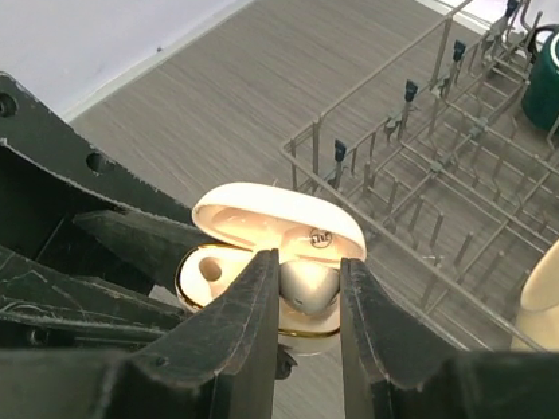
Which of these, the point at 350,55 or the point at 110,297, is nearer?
the point at 110,297

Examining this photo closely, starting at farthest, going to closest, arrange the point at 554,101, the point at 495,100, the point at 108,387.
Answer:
1. the point at 495,100
2. the point at 554,101
3. the point at 108,387

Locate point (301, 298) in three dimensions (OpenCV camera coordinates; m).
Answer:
(0.006, 0.025, 0.146)

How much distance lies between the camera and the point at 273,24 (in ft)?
2.366

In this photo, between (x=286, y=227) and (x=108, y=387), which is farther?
(x=286, y=227)

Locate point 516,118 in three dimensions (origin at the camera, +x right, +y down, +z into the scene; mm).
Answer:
(275, -105, 590)

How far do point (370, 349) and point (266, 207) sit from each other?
77 mm

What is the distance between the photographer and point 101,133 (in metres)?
0.630

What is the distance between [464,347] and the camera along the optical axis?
0.466 meters

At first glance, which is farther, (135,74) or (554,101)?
(135,74)

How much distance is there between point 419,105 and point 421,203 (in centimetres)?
14.7

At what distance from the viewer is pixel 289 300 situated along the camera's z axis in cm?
14.8

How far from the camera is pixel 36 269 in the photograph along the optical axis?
156 millimetres

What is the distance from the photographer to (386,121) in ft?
1.691

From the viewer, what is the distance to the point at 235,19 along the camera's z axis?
731 millimetres

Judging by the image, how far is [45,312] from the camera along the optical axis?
151mm

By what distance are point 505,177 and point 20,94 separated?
0.500 meters

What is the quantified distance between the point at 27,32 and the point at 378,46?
425mm

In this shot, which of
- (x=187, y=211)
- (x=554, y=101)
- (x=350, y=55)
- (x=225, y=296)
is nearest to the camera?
(x=225, y=296)

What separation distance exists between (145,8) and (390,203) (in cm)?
43.1

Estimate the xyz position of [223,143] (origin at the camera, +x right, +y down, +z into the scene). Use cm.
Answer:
(-6.3, -7.7, 61.3)

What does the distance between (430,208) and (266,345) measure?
0.487 metres

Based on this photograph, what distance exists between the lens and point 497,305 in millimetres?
484
